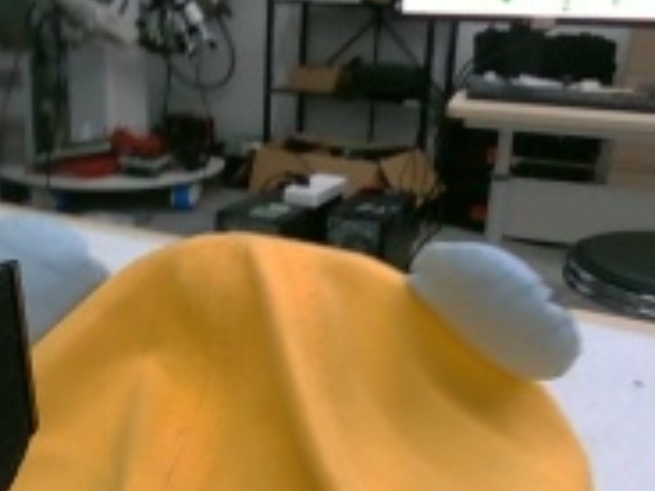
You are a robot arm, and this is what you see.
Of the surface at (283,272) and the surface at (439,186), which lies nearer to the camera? the surface at (283,272)
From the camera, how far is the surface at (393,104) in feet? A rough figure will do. 11ft
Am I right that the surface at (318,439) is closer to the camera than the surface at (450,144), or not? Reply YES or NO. YES
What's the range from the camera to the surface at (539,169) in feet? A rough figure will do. 9ft
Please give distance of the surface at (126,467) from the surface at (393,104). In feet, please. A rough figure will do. 11ft
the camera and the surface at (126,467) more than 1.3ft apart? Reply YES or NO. NO
